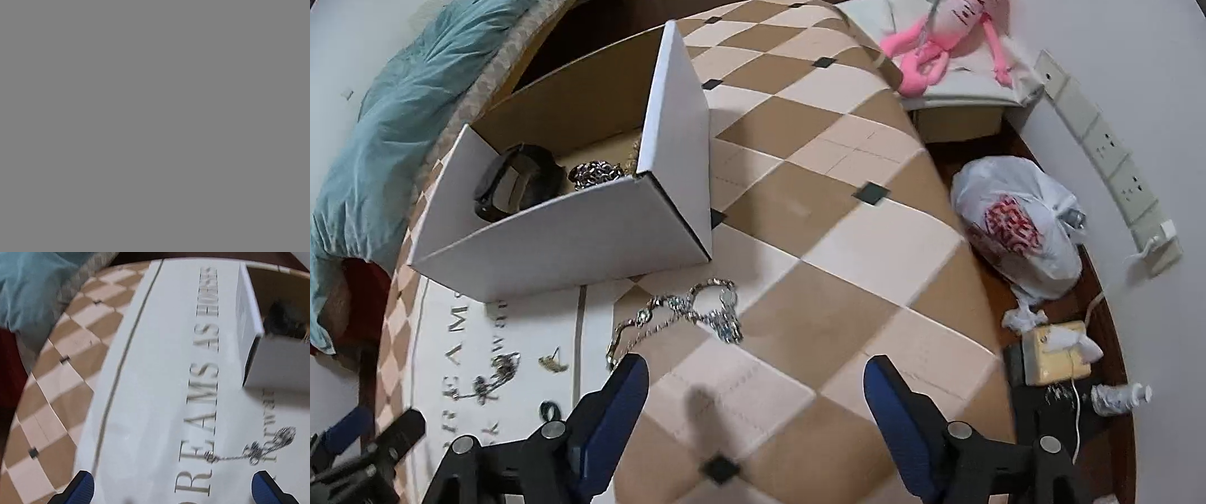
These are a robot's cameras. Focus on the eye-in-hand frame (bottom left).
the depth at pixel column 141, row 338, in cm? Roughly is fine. approx. 23 cm
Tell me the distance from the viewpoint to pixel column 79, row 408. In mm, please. approx. 198 mm
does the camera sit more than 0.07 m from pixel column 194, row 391 yep
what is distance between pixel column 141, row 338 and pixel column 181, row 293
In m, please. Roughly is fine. approx. 0.10 m
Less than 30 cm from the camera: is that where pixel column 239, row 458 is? yep
